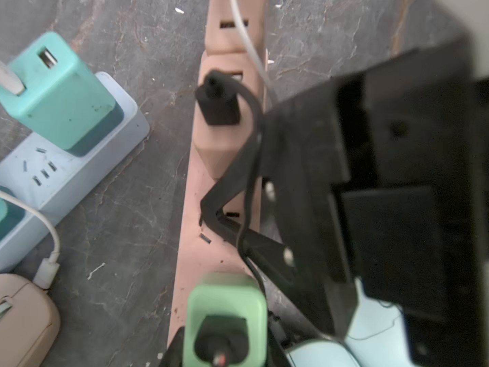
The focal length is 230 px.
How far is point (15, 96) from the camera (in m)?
0.103
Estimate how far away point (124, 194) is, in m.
0.171
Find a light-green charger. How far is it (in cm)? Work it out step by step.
Position in the image: (66, 107)
Edges: (27, 126), (90, 70)
Apparent span = √((90 - 27)² + (126 - 70)²) = 84 px
Actual span ≈ 3.9 cm
Depth = focal length · actual span / apparent span = 230 · 3.9 / 84 = 10.7 cm
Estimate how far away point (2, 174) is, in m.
0.149
